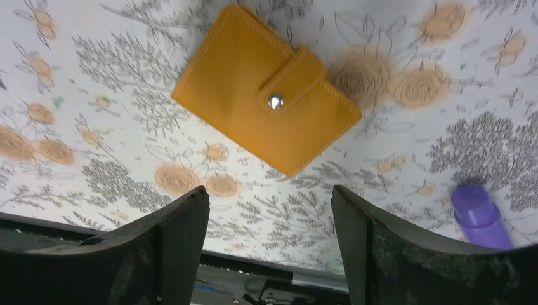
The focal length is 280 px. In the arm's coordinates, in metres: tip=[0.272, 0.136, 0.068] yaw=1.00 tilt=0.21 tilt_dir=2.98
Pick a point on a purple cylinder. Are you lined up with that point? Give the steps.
Purple cylinder: at (477, 214)
Going straight down, the gripper lands at: (276, 137)
Error right in the picture ≈ 0.154 m
Error up in the picture ≈ -0.059 m
Picture right, in the arm's axes = (cos(yaw), sin(yaw)) = (cos(1.00), sin(1.00)) = (0.540, 0.841)
Picture up, in the arm's axes = (-sin(yaw), cos(yaw)) = (-0.841, 0.540)
Move = error right × picture right + error up × picture up = 0.154 × (0.540, 0.841) + (-0.059) × (-0.841, 0.540) = (0.133, 0.098) m
Goal = tip + move = (0.272, 0.136) + (0.133, 0.098) = (0.405, 0.234) m
Distance to move = √(0.133² + 0.098²) = 0.165 m
Lined up (within 0.02 m)? 0.165 ≥ 0.02, so no
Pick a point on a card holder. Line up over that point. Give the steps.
Card holder: at (252, 86)
Going straight down, the gripper lands at: (276, 137)
Error right in the picture ≈ -0.014 m
Error up in the picture ≈ 0.037 m
Picture right, in the arm's axes = (cos(yaw), sin(yaw)) = (cos(1.00), sin(1.00)) = (0.540, 0.841)
Picture up, in the arm's axes = (-sin(yaw), cos(yaw)) = (-0.841, 0.540)
Move = error right × picture right + error up × picture up = -0.014 × (0.540, 0.841) + 0.037 × (-0.841, 0.540) = (-0.039, 0.008) m
Goal = tip + move = (0.272, 0.136) + (-0.039, 0.008) = (0.233, 0.144) m
Distance to move = √((-0.039)² + 0.008²) = 0.040 m
Lined up already (within 0.02 m)? 0.040 ≥ 0.02, so no
